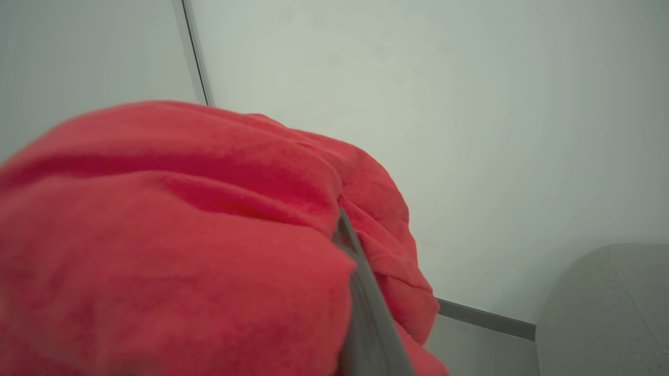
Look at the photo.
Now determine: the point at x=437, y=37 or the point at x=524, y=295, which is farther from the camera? The point at x=524, y=295
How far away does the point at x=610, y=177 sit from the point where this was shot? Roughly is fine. About 0.39 m
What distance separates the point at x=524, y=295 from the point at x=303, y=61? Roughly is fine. About 0.72 m
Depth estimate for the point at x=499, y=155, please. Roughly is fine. About 0.46 m
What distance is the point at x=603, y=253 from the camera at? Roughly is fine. About 0.38 m
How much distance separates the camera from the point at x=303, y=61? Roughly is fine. About 0.57 m
